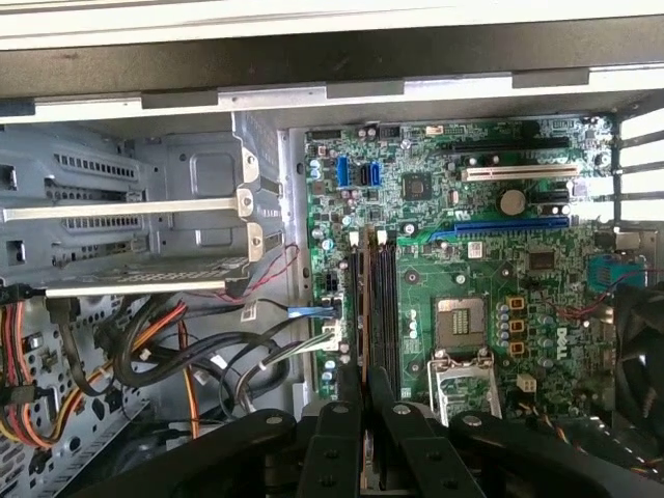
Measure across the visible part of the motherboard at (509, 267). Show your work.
Physical size ≈ 23.7 cm
Endpoints: (313, 278), (624, 262)
Apparent size = sqrt((624 - 313)^2 + (278 - 262)^2) = 311 px
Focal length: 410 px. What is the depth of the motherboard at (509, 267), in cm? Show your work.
Distance from the camera = focal length * physical size / apparent size = 410 * 23.7 / 311 = 31.2 cm
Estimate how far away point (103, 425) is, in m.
0.289
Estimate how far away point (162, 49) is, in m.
0.161
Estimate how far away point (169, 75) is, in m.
0.163
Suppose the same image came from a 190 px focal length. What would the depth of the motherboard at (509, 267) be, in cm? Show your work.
Distance from the camera = focal length * physical size / apparent size = 190 * 23.7 / 311 = 14.5 cm
